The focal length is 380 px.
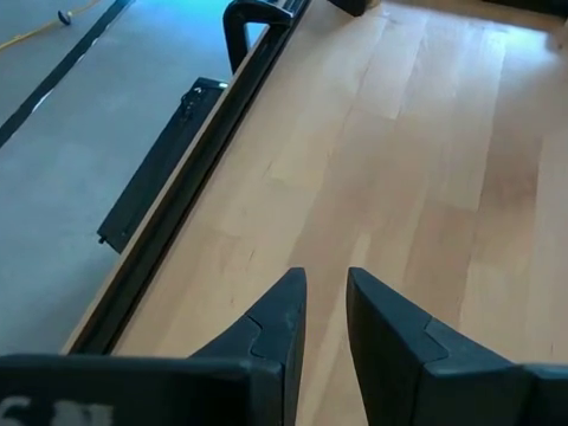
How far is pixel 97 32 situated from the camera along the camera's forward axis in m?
1.836

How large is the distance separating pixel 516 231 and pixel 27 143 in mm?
1712

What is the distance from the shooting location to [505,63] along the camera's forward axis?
1.410ft

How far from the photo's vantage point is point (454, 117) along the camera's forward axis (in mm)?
393

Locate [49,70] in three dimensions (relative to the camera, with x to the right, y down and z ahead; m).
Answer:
(-1.049, -0.637, 1.715)

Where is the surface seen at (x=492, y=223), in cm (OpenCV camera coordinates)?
(18.4, 0.9, 33.3)

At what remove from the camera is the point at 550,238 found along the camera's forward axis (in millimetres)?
324

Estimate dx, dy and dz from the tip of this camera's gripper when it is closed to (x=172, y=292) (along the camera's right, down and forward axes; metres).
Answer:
(-0.103, 0.045, 0.203)

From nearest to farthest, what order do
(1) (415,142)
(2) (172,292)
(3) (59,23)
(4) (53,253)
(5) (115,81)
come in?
1. (2) (172,292)
2. (1) (415,142)
3. (4) (53,253)
4. (5) (115,81)
5. (3) (59,23)

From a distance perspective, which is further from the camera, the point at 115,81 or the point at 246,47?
the point at 115,81

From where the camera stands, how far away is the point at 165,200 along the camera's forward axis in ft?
1.112

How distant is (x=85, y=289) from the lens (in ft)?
3.944

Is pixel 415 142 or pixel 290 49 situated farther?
pixel 290 49

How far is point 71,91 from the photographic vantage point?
64.61 inches

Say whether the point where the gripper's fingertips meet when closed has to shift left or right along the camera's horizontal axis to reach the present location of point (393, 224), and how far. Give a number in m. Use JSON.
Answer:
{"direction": "right", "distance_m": 0.085}

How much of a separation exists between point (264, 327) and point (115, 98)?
176.9 cm

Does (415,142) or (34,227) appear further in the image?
(34,227)

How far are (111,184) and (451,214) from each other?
51.79 inches

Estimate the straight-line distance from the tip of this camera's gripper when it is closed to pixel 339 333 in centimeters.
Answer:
20.0

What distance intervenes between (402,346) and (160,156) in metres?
0.836

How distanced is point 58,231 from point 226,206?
1199mm

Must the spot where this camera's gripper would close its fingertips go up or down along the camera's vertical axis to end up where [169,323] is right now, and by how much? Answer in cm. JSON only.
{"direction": "down", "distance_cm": 6.7}

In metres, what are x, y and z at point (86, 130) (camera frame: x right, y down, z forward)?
(-0.785, -0.327, 1.530)

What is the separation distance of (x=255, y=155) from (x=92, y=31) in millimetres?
1898

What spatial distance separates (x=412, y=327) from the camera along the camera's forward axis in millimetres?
69

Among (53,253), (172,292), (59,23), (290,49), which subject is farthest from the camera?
(59,23)

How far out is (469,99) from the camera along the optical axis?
404 mm
